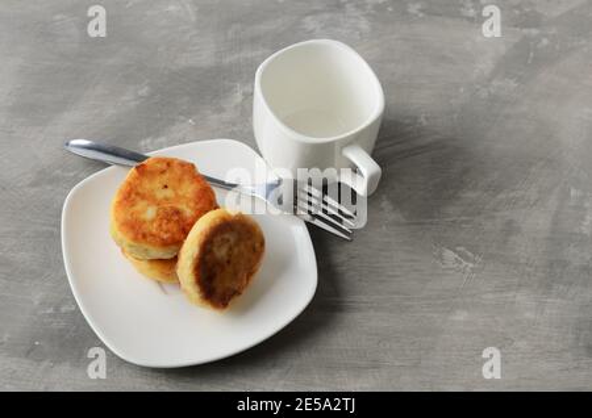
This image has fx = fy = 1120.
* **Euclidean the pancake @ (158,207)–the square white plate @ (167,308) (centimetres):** 6
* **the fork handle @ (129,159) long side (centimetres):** 12
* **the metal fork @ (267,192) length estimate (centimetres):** 19
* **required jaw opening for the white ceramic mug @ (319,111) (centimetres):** 9
